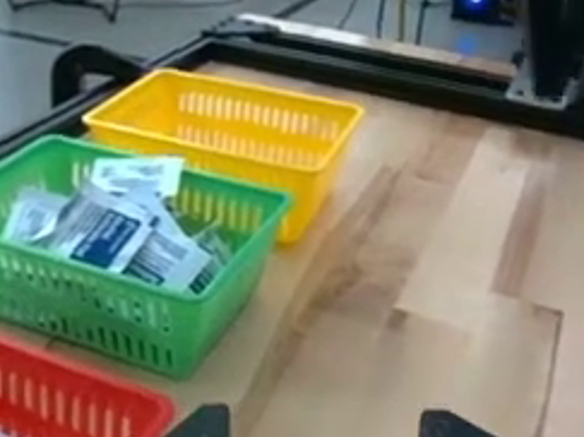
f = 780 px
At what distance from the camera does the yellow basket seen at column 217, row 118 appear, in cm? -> roughly 56.5 cm
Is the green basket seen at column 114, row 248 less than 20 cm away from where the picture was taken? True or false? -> false
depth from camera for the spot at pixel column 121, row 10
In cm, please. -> roughly 385.7 cm
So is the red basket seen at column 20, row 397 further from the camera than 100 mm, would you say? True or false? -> true
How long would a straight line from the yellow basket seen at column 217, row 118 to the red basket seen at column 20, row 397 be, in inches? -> roughly 12.4 in
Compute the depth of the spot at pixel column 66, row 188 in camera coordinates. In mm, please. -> roughly 449 mm
